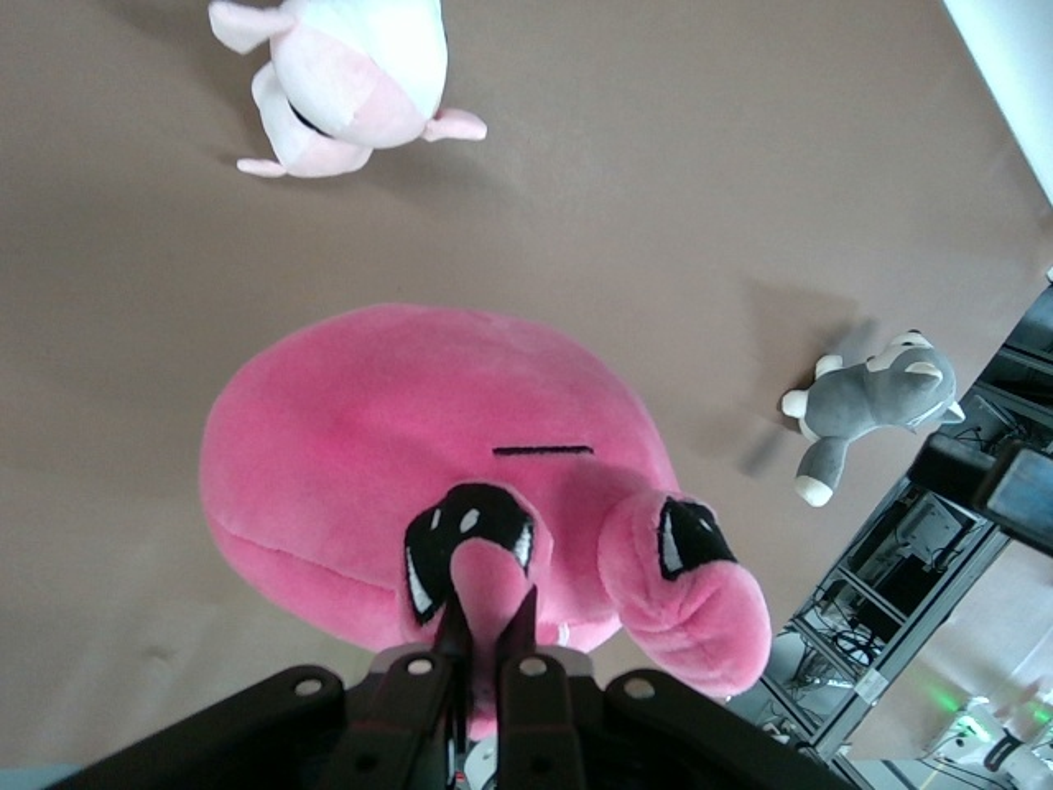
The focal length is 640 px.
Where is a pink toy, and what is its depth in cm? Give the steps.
Position in the image: (412, 461)
Edge pixels: (257, 357), (741, 690)
Span in pixels = √((741 - 257)² + (690 - 357)²) = 587 px
Real span ≈ 17.4 cm
Distance = focal length × real span / span in pixels = 640 × 17.4 / 587 = 19.0 cm
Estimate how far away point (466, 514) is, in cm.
16.1
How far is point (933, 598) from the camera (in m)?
1.617
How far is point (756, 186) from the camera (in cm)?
72.1
